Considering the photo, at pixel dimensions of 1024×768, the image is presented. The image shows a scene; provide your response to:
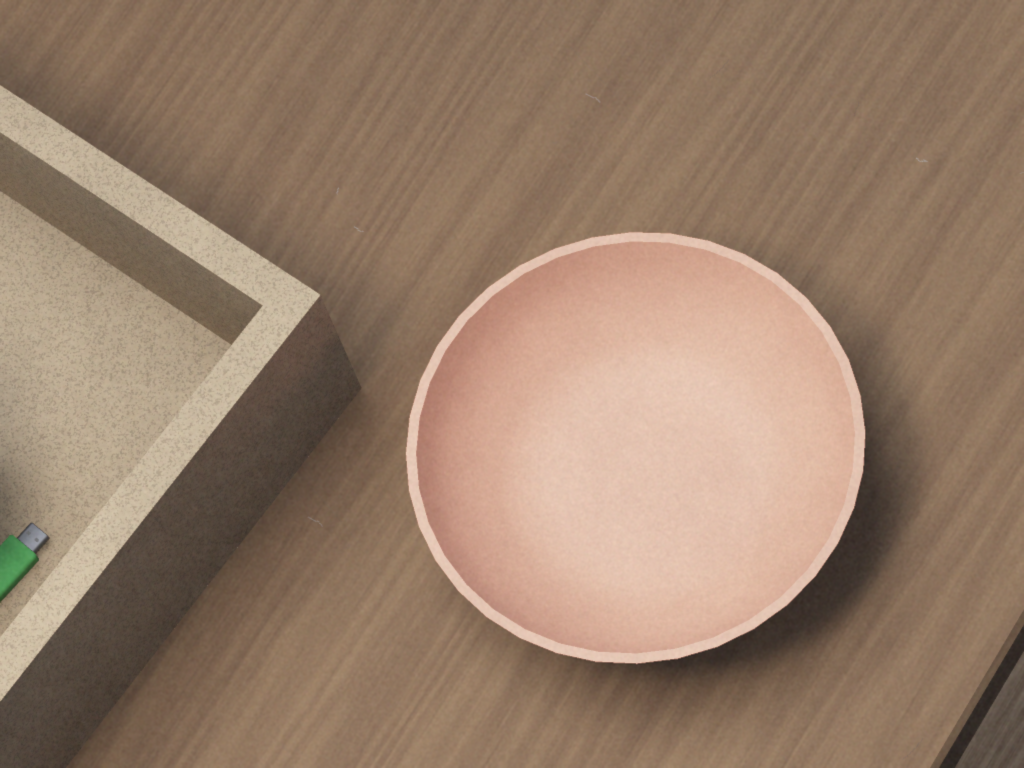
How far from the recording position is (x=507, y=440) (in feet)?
3.843

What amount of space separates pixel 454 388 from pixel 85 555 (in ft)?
0.427

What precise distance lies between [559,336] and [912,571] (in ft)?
0.429

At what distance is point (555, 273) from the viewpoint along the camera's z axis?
1166mm

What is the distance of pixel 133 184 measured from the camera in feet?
3.758

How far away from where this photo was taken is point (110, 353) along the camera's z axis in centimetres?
120.5

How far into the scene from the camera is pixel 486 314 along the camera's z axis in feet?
3.812

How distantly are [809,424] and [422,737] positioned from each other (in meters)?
0.150

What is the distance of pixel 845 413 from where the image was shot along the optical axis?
1136 millimetres

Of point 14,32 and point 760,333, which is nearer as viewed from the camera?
point 760,333

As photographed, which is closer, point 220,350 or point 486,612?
point 486,612

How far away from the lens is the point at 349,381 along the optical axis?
118.1cm

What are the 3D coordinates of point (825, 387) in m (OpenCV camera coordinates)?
(0.094, 0.001, 1.147)

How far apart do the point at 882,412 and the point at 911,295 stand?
4.0 centimetres

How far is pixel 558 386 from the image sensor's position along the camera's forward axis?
1178 mm

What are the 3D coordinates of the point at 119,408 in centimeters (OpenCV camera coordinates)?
(-12.4, 0.8, 119.8)
